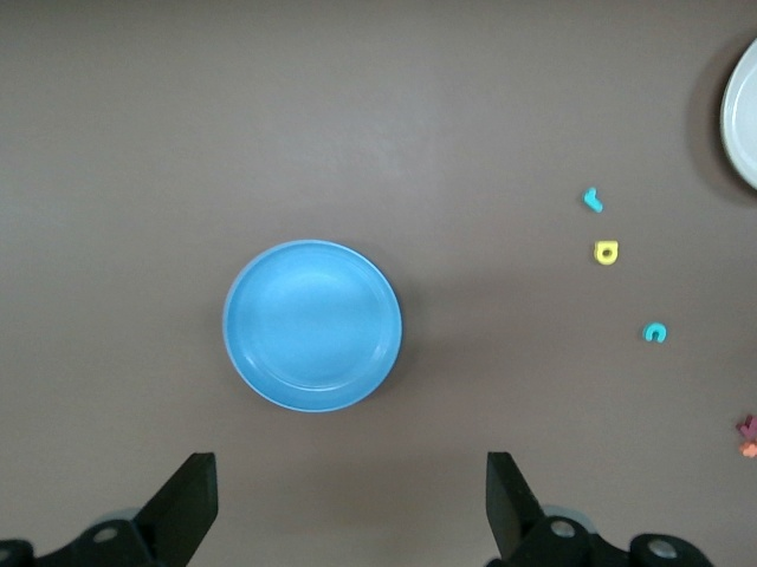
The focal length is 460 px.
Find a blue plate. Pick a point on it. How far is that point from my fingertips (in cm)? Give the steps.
Where the fingertips would meet: at (353, 461), depth ≈ 16.4 cm
Blue plate: at (311, 313), depth ≈ 53.0 cm
Forward = object depth − fingertip depth = 53.0 − 16.4 = 36.6 cm
Right of the fingertips ≈ -7.1 cm
Down from the fingertips ≈ -3.3 cm
Distance = √(forward² + right² + down²) = √(36.6² + (-7.1)² + (-3.3)²) = 37.4 cm
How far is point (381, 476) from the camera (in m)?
0.57
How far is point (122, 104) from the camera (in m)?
0.49
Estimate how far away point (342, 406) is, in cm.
52.9
